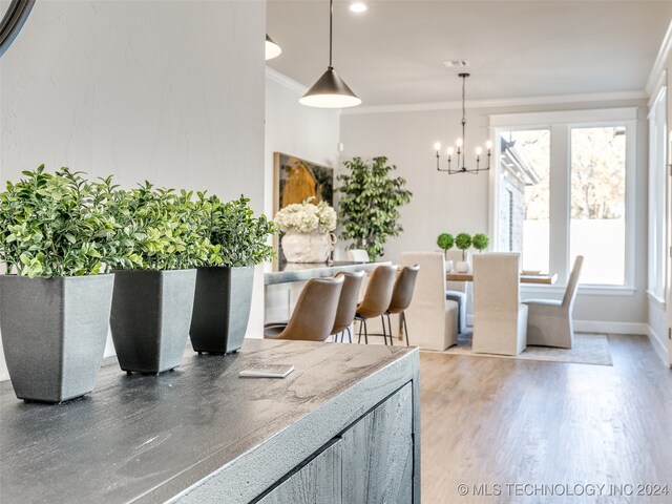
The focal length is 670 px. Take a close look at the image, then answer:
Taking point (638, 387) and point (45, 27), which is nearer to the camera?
point (45, 27)

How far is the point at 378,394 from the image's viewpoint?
1151mm

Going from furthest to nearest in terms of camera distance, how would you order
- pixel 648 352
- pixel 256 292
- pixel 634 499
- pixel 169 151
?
pixel 648 352 → pixel 634 499 → pixel 256 292 → pixel 169 151

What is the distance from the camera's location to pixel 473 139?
27.8 ft

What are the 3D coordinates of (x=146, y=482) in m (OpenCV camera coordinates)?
(-0.18, 0.22, 0.64)

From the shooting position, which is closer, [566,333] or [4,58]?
[4,58]

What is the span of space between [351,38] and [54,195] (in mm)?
5221

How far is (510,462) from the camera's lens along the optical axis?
10.7 feet

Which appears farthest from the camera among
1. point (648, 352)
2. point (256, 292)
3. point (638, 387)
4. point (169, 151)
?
point (648, 352)

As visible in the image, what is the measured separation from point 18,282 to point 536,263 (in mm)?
8042

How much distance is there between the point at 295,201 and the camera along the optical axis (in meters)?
7.54

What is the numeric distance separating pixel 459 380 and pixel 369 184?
363cm

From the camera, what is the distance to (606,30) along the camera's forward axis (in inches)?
221

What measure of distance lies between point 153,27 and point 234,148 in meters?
0.44

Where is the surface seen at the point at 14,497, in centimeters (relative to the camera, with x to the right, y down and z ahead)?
(-29, 22, 60)

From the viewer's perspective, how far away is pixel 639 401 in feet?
14.9

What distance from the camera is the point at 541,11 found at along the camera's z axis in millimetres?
5117

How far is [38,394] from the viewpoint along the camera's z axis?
0.93 m

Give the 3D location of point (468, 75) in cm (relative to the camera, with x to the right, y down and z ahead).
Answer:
(140, -187, 707)

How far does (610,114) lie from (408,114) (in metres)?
2.45

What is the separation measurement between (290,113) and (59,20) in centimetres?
636

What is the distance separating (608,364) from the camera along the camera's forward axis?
5.93 m

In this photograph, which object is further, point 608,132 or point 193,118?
point 608,132
